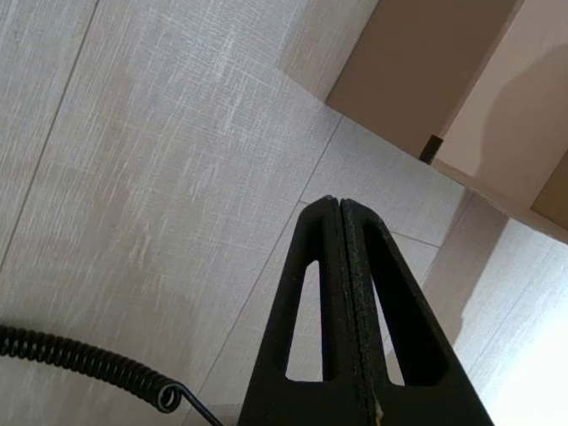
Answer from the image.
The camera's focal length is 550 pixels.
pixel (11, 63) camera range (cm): 33
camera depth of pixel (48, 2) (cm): 32
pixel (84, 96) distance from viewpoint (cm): 35
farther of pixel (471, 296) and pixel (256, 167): pixel (471, 296)
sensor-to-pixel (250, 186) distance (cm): 44
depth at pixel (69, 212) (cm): 38
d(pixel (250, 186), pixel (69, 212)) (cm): 13
